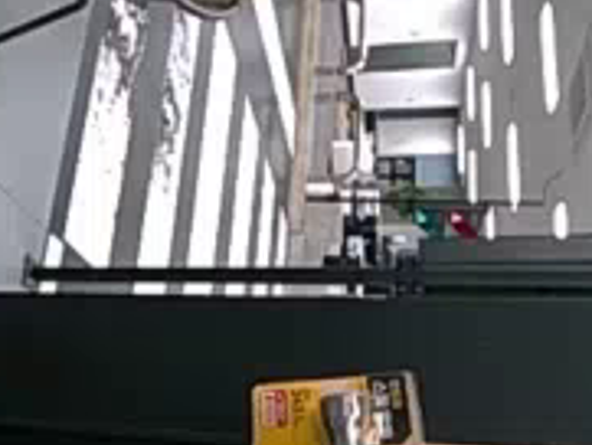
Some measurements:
**Question:** Is point 420,86 more than 1000 cm from where the picture was taken?
**Answer:** no

**Question:** Say the depth of point 488,315. Report lengths in centimetres.
**Answer:** approx. 49 cm

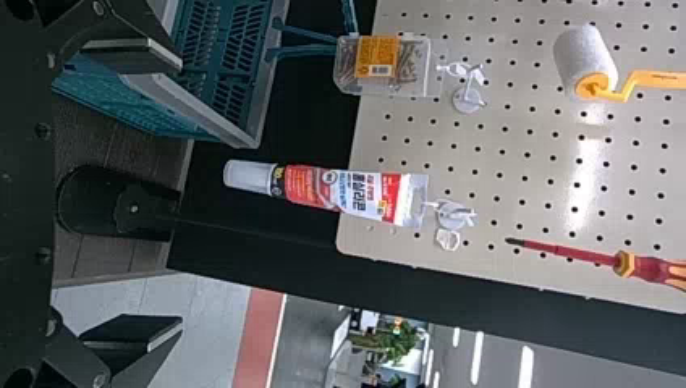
**Question:** Is point 209,345 more than 400 cm from where the picture was taken?
**Answer:** no

**Question:** Say the depth of point 243,240. Report lengths in centimetres.
**Answer:** approx. 52 cm

